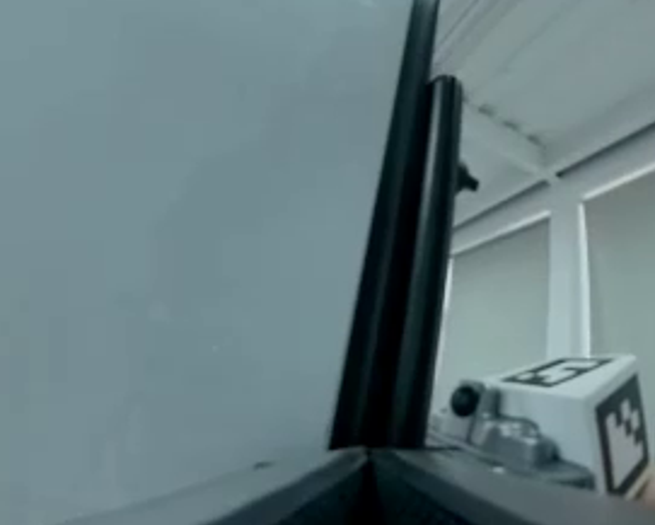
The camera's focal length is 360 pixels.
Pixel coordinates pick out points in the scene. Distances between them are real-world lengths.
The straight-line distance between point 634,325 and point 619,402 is 2.3 meters.
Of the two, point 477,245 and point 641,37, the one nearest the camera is point 641,37.
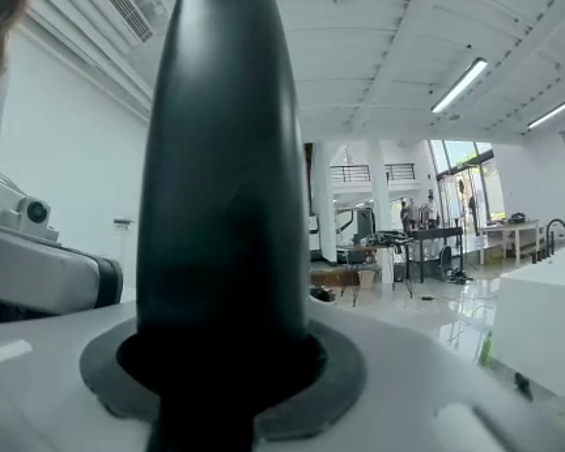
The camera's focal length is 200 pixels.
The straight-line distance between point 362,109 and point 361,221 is 1.9 meters.
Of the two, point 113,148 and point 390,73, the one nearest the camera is point 113,148.
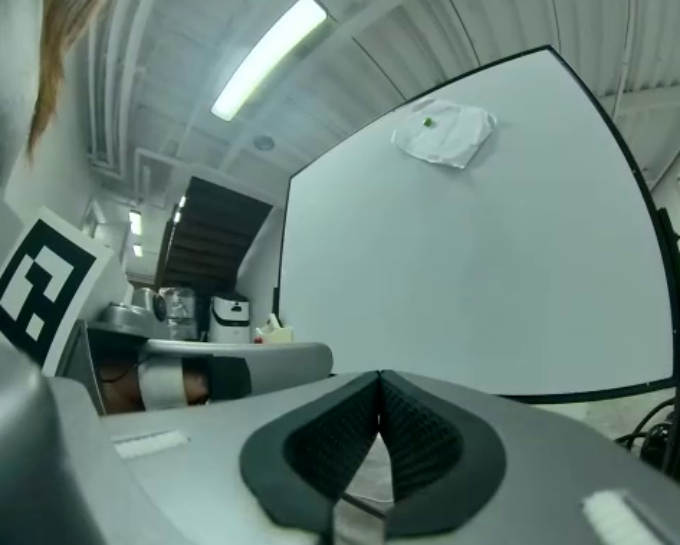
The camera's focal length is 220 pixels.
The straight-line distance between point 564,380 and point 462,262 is 0.3 meters.
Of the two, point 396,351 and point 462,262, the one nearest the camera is point 462,262.
